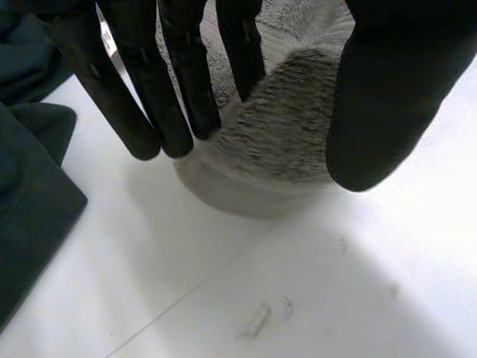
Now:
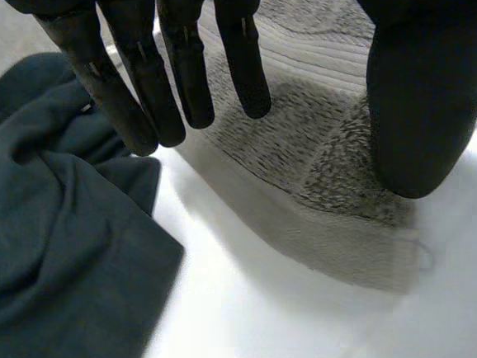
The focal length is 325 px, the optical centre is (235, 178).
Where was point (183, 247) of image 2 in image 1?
[86, 198]
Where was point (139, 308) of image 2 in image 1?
[40, 243]
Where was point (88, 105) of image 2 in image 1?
[6, 35]
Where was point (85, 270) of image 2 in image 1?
out of view
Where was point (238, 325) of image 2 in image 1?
[120, 265]
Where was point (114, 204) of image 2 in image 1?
[26, 150]
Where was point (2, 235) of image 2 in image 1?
out of view
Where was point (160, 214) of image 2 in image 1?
[70, 166]
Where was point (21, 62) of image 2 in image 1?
out of view
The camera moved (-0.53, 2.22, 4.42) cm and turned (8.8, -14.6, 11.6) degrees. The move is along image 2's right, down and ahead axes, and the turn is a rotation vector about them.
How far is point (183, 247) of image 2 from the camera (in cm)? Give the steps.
Same point in image 1: (86, 198)
Lens distortion: small
With the camera's turn undone = (86, 198) rotated by (-8.8, 14.6, -11.6) degrees = (186, 266)
Shift in y = 266 - 247 = 19 px
Pixels from centre = 266 - 178 = 88 px
Depth = (focal length * move down - pixels from centre * move ahead) / shift = (325 * 2.22 - 88 * 4.42) / 19 = (721.5 - 388.96) / 19 = 332.54 / 19 = 17.5 cm
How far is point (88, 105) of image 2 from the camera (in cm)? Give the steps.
Same point in image 1: (6, 35)
Lens distortion: small
With the camera's turn undone = (6, 35) rotated by (-8.8, 14.6, -11.6) degrees = (104, 138)
Shift in y = 138 - 105 = 33 px
Pixels from centre = 138 - 178 = -40 px
Depth = (focal length * move down - pixels from centre * move ahead) / shift = (325 * 2.22 - (-40) * 4.42) / 33 = (721.5 - (-176.8)) / 33 = 898.3 / 33 = 27.2 cm
